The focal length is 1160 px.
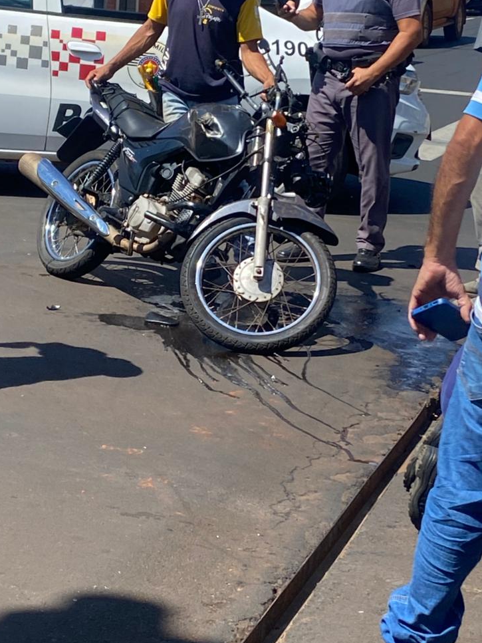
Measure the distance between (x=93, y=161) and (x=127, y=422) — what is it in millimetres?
2360

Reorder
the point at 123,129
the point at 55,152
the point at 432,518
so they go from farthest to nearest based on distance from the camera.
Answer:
the point at 55,152, the point at 123,129, the point at 432,518

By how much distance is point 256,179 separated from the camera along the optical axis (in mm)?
5868

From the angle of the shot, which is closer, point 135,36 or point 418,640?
point 418,640

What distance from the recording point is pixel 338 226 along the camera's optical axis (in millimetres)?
8687

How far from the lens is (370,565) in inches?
146

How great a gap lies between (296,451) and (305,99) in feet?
16.3

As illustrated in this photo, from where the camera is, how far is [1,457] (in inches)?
162

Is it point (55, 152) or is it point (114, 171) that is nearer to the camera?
point (114, 171)

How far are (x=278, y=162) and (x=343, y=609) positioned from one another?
278 centimetres

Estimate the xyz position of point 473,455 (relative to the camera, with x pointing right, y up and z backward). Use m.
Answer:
(0.52, -0.30, -2.59)

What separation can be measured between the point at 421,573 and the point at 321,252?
296 cm

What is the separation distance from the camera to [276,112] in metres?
5.53

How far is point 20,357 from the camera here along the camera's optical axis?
5.25 m

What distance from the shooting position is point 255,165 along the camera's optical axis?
5749mm

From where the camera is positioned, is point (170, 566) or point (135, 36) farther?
point (135, 36)

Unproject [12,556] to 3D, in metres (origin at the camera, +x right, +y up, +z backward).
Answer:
(-0.67, -0.69, -3.39)

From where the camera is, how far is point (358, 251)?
23.7ft

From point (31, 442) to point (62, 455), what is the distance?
0.53 ft

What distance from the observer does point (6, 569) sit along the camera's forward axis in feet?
10.9

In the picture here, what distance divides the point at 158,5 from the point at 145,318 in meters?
1.82

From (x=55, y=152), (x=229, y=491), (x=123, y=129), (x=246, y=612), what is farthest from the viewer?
(x=55, y=152)

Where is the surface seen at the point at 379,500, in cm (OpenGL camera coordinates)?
(51, -65, -425)
